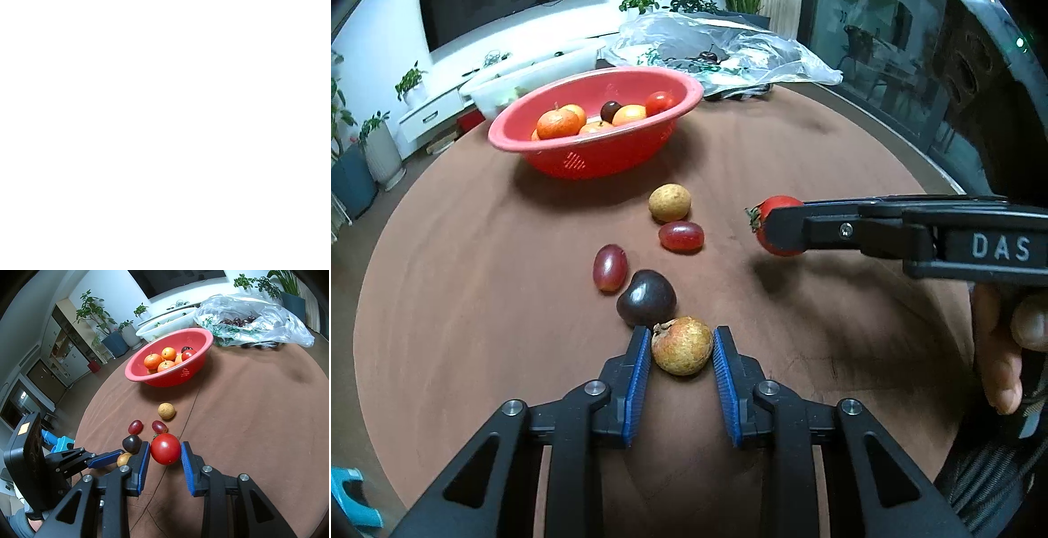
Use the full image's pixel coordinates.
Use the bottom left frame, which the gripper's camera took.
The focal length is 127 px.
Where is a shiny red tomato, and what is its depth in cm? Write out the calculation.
Position in the image: (165, 448)
Endpoints: (165, 432), (165, 465)
Span in the image = 465 - 432 = 33 px
Actual span ≈ 3.2 cm
Depth = focal length × actual span / span in the image = 127 × 3.2 / 33 = 12.3 cm
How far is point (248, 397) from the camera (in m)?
0.154
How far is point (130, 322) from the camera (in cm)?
182.6
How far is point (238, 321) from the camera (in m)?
0.217
